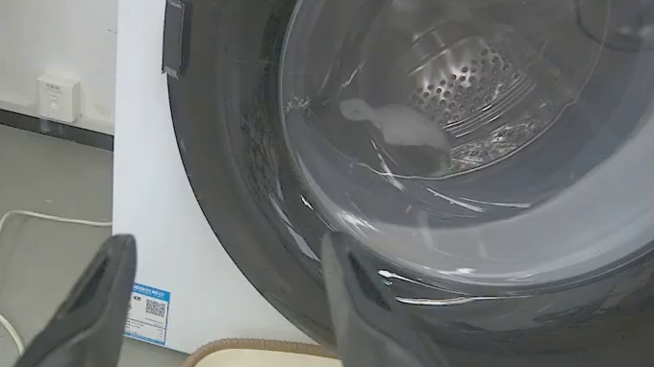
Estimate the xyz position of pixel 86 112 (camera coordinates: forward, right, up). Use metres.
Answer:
(1.046, -0.570, 0.172)

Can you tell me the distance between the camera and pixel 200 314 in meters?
0.58

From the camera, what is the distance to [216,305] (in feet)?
1.89

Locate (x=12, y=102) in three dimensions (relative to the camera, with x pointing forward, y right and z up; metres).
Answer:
(1.044, -0.769, 0.206)

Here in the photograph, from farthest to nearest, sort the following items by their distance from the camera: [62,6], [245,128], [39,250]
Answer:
[62,6] → [39,250] → [245,128]

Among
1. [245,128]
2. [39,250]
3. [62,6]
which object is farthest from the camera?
[62,6]

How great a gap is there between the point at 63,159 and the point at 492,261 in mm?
942

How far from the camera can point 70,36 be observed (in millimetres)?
958

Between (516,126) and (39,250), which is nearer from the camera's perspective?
(516,126)

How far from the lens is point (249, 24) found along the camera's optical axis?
1.311ft

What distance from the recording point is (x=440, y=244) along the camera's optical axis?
1.613 feet

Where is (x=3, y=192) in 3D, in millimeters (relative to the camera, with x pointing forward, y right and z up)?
(859, -661, -15)

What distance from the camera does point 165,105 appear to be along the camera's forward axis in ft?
1.45

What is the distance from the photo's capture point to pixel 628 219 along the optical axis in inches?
17.60

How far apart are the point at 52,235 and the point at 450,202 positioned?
0.70m

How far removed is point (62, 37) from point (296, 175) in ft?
2.62

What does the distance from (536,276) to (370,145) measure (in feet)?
0.64

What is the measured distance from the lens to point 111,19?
939 millimetres

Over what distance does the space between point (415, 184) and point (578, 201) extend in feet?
0.46

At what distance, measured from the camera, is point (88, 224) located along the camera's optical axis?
845 mm

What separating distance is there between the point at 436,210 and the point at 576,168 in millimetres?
124

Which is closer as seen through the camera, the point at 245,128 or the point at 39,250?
the point at 245,128

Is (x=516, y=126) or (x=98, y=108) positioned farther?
(x=98, y=108)
